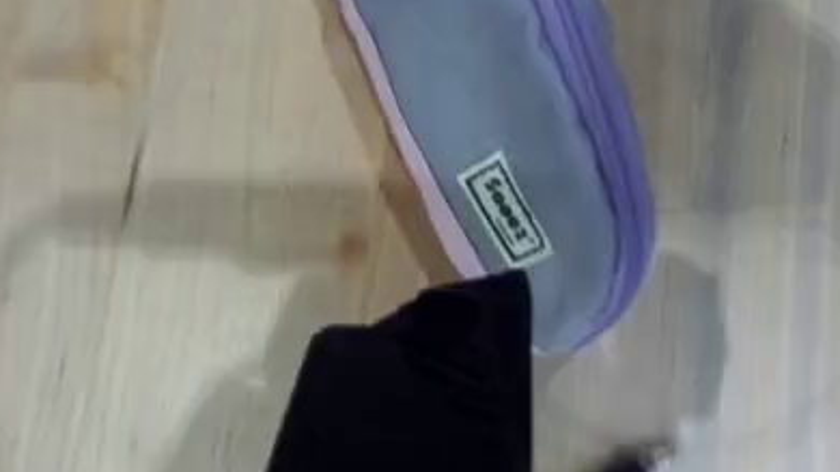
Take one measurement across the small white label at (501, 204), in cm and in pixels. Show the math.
Real size ≈ 4.0 cm
Edge pixels: (479, 161), (531, 263)
Apparent size = √((531 - 479)² + (263 - 161)²) = 114 px
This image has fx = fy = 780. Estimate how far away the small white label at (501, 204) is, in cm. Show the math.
Depth = focal length · real size / apparent size = 780 · 4.0 / 114 = 27.4 cm
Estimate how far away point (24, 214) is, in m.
0.287
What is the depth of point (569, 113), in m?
0.243
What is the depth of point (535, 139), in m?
0.255
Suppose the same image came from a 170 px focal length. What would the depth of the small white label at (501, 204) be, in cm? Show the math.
Depth = focal length · real size / apparent size = 170 · 4.0 / 114 = 6.0 cm
